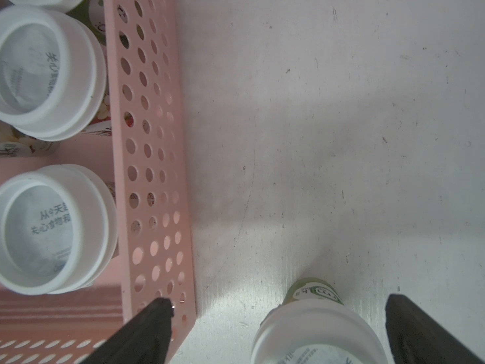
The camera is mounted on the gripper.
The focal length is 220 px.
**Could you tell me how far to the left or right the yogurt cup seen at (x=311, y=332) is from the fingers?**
1.6 cm right.

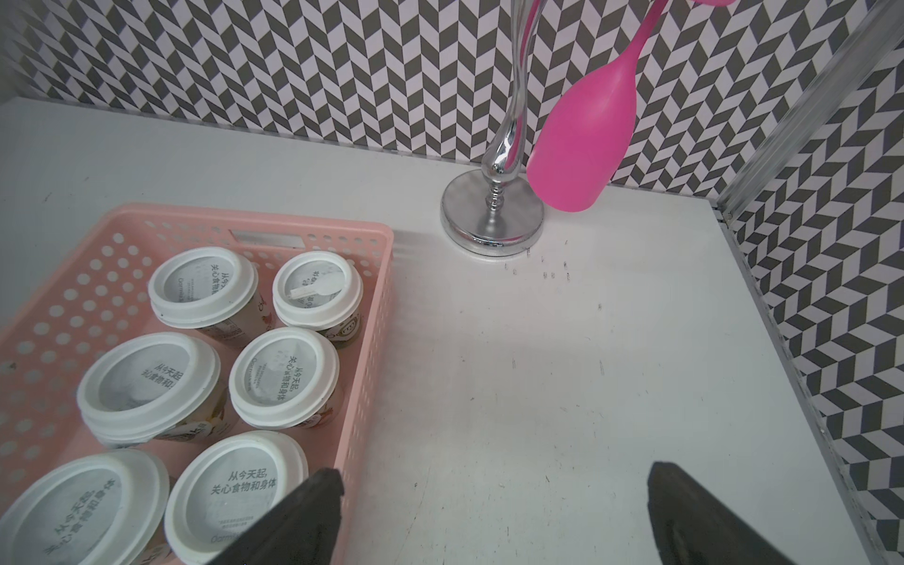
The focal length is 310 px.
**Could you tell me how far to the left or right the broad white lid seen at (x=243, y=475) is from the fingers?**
15.3 cm left.

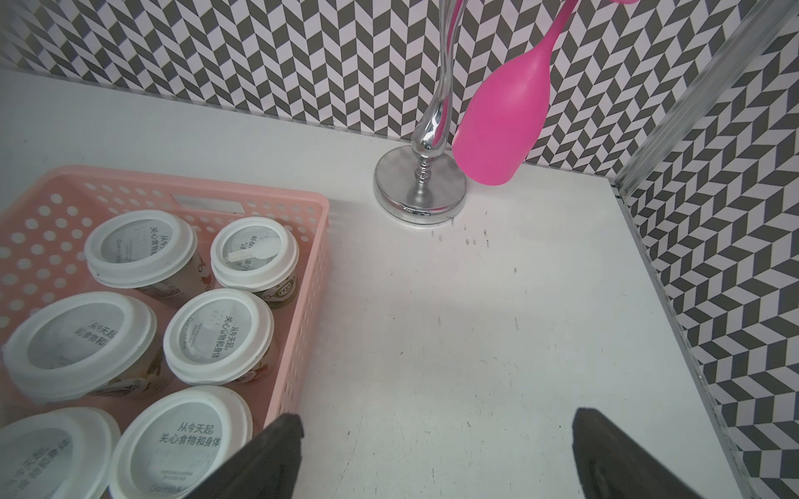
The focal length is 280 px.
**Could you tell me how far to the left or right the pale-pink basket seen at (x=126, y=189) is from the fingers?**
29.2 cm left.

